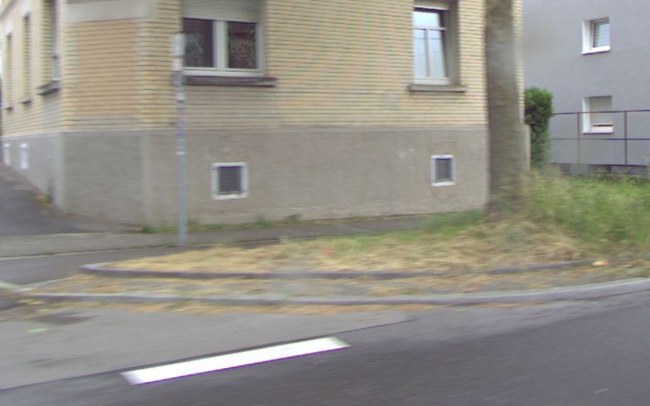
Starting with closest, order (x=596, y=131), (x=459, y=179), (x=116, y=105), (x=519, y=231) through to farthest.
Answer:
(x=519, y=231) < (x=116, y=105) < (x=459, y=179) < (x=596, y=131)

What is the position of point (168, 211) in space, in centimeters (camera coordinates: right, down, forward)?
(-263, 13, 1147)

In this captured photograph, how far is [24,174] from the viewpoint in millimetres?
14850

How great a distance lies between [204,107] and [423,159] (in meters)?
4.94

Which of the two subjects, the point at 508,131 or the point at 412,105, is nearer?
the point at 508,131

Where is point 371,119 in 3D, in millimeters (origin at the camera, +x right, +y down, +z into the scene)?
(930, -1624, 13645)

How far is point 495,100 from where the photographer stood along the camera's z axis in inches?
336

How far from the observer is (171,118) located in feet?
37.5

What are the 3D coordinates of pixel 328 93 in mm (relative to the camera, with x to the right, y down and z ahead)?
(64, -2047, 13053)

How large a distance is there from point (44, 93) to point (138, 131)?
9.90 feet

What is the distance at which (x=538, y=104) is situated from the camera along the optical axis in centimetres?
2372

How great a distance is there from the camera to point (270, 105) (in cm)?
1241

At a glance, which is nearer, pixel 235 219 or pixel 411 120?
pixel 235 219

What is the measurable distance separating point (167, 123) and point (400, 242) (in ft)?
17.8

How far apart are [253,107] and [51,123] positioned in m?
3.79

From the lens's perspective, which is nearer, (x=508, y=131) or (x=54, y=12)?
(x=508, y=131)

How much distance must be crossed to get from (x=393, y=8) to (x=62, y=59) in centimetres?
653

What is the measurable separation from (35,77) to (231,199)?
5.18 m

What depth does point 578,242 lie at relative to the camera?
24.9 ft

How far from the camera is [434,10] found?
677 inches

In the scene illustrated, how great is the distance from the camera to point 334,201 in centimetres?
1318

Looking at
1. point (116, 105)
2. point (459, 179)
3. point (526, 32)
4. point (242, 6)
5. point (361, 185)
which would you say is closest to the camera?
point (116, 105)

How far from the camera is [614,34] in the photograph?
23855 mm
